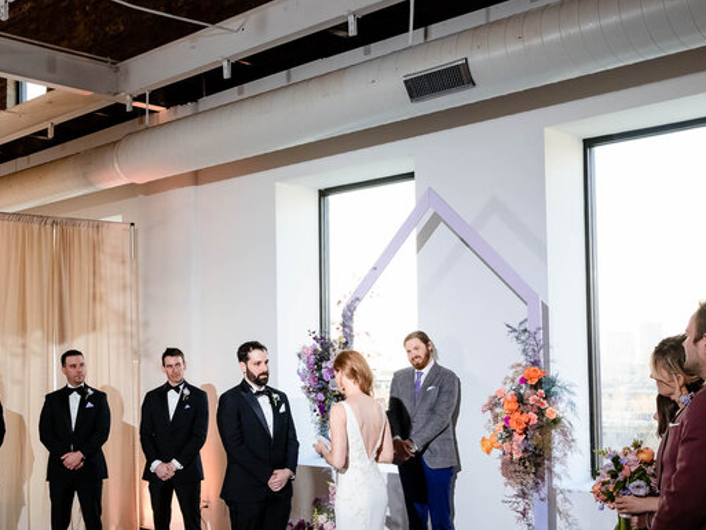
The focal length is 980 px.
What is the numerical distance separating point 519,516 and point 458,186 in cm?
224

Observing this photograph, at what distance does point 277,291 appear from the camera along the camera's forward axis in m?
8.14

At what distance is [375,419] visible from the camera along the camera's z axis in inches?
198

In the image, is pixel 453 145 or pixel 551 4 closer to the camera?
pixel 551 4

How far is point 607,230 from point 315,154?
235cm

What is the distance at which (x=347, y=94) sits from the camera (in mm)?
6247

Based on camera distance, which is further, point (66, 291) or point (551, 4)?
point (66, 291)

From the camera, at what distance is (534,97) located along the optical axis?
6.56m

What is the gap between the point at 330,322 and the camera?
8500 millimetres

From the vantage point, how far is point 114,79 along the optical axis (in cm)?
772

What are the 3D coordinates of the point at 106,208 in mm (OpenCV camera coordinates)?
(-2434, -561, 9560)

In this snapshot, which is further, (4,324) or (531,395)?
(4,324)

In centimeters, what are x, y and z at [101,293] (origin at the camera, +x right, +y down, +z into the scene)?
(-231, 26, 885)

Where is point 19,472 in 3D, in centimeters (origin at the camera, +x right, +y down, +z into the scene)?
(-282, 176, 802)

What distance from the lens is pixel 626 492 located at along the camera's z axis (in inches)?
137

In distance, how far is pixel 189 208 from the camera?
28.8ft

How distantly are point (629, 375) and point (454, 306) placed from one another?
3.93ft

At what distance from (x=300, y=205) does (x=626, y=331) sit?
9.89 ft

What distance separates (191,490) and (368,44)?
3.45 metres

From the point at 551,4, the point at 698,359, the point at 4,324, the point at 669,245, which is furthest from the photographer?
the point at 4,324

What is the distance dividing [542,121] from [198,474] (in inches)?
133

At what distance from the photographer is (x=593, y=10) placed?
17.1ft

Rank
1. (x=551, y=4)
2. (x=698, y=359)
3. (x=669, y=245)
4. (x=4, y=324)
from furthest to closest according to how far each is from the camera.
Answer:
(x=4, y=324)
(x=669, y=245)
(x=551, y=4)
(x=698, y=359)
